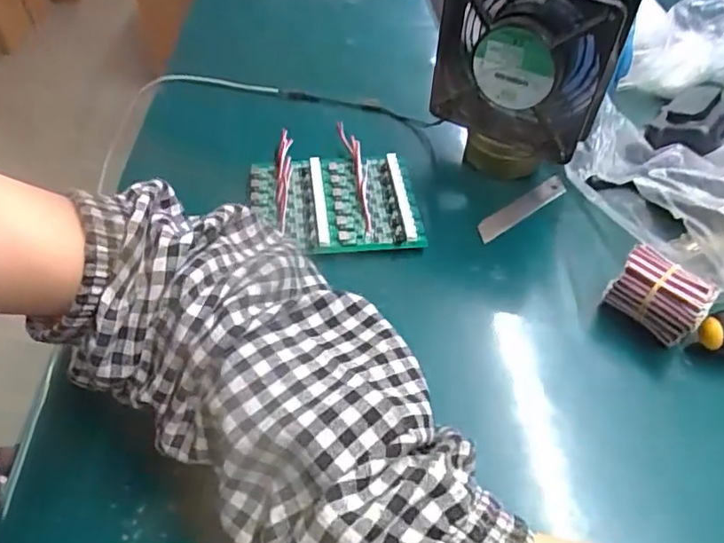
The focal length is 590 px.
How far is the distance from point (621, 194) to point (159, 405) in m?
0.368

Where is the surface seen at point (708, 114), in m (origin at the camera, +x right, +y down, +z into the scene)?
(0.258, -0.117, 0.460)

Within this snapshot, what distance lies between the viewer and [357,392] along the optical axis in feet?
0.788

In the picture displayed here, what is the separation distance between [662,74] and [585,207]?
0.158 m

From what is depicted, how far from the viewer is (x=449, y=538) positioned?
210 mm

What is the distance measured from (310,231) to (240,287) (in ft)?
0.528

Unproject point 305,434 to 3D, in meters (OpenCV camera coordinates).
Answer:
(-0.023, 0.065, 0.231)

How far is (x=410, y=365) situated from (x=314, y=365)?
0.144 feet

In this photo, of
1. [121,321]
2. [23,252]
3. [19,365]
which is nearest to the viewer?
[23,252]

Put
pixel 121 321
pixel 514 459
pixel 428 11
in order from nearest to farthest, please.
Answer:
pixel 121 321 → pixel 514 459 → pixel 428 11

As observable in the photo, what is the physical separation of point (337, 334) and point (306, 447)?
6.1 cm

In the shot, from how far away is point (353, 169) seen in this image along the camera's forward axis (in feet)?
1.558

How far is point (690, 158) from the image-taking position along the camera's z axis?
409 millimetres

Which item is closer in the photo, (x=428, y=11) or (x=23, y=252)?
(x=23, y=252)

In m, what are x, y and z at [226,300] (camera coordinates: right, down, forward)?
(-0.063, 0.013, 0.266)

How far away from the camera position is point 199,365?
0.256 m

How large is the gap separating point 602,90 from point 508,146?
0.074 metres

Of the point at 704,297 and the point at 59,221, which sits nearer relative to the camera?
the point at 59,221

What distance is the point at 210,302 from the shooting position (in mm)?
264

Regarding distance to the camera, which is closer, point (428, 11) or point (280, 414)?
point (280, 414)

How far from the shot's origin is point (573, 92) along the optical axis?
17.44 inches

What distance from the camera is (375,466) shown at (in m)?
0.222

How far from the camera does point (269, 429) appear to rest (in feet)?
0.774
